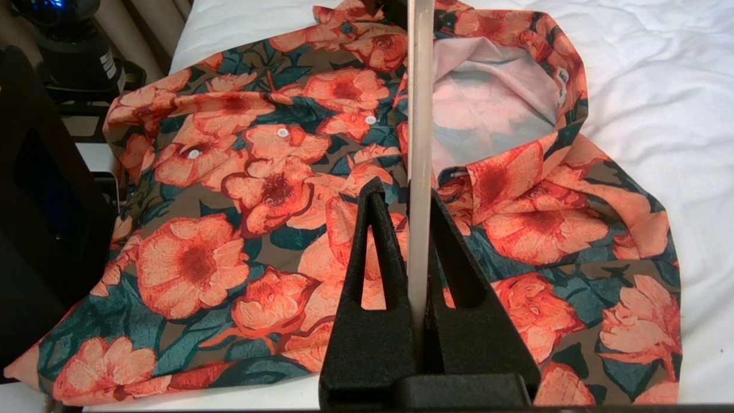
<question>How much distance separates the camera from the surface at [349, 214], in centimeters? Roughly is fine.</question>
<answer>Estimated at 35 cm.</answer>
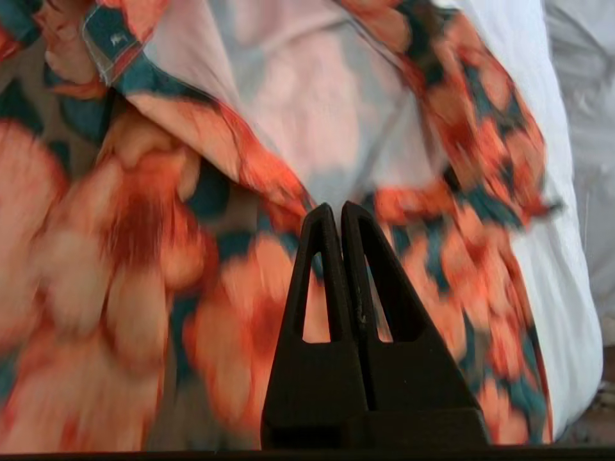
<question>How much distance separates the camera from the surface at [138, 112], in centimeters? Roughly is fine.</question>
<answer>Estimated at 20 cm.</answer>
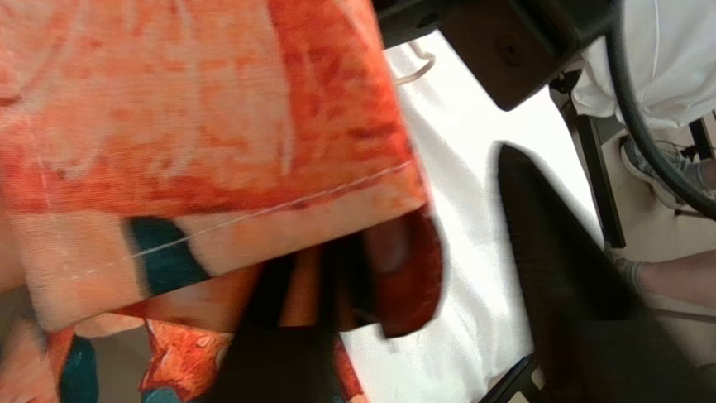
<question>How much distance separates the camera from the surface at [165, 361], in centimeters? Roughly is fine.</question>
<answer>Estimated at 27 cm.</answer>
